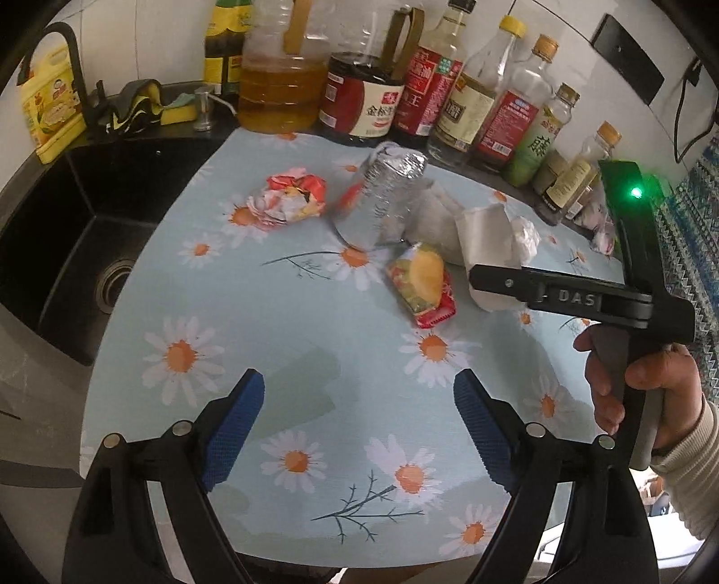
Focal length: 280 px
**How far away from the viewer does pixel <385, 114> sit, in centimetres? Round it. Answer in a sentence.**
The camera is 28 cm from pixel <385, 114>.

**In this photo, does pixel <146, 240> lie less than 20 cm from the point the shot was taken from? Write 1 for yes and 0 for no.**
0

**Please estimate how far pixel <520, 322> lies from pixel <502, 116>. I need it in centimetres. Round it. Tell me briefly.**
Straight line: 28 cm.

**Does pixel <499, 98> fall at a range of less than 20 cm from the camera? Write 1 for yes and 0 for no.**
0

**Distance from camera: which is greater, pixel <520, 322> or pixel <547, 413>? Answer in a sentence.**
I think pixel <520, 322>.

